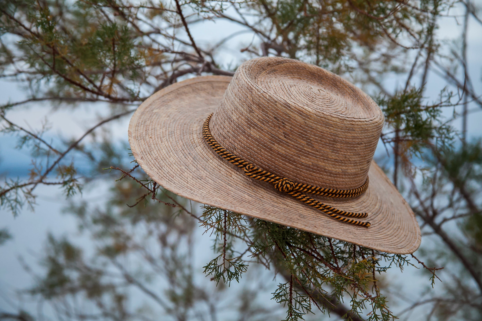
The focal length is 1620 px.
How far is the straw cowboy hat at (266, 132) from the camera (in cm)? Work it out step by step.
Edges: (128, 139), (414, 216)
Physical span ~ 31.5 cm
Apparent span = sqrt((414 - 128)**2 + (216 - 139)**2) = 296 px
Depth = focal length * physical span / apparent span = 1620 * 31.5 / 296 = 172.4 cm
